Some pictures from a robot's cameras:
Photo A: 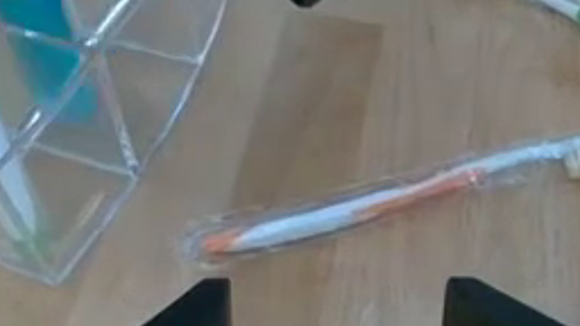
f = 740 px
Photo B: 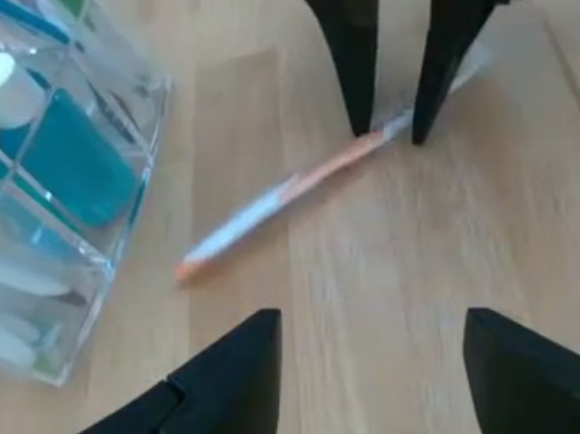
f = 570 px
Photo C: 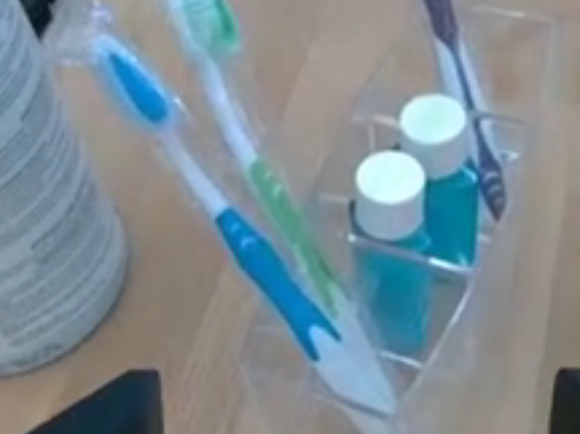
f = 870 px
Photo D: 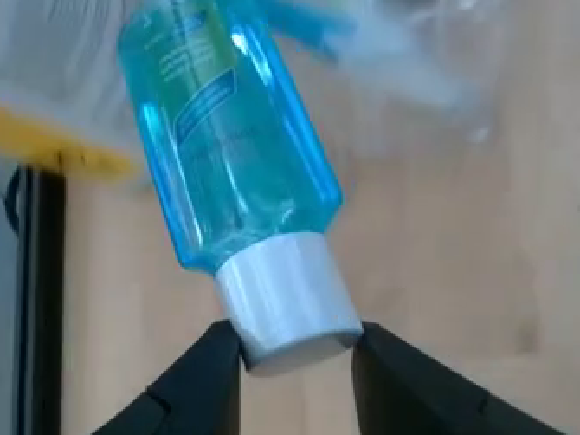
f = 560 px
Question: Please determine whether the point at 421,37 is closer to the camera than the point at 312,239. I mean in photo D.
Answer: No

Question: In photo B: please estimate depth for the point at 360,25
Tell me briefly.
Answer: About 25.5 cm from the camera.

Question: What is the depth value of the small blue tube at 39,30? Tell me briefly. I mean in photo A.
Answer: 27.9 cm.

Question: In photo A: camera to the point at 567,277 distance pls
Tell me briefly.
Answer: Its depth is about 28.3 cm.

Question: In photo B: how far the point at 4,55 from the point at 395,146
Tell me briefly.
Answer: They're about 16.7 cm apart.

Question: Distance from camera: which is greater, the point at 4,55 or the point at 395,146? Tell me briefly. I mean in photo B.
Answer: The point at 395,146.

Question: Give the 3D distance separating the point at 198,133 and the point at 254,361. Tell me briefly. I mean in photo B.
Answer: Estimated: 24.2 cm.

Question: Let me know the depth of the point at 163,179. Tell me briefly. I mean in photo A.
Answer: Approximately 31.2 cm.

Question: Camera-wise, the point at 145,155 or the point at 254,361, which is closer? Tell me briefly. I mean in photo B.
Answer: The point at 254,361, by the look of it.

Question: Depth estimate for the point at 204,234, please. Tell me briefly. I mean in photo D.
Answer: 9.7 cm from the camera.

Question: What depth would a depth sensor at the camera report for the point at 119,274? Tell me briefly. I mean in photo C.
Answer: Depth: 37.8 cm.

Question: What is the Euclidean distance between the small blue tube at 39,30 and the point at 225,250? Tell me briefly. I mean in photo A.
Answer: Approximately 11.1 cm.

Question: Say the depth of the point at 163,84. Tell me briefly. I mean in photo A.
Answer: Looks like 34.3 cm.

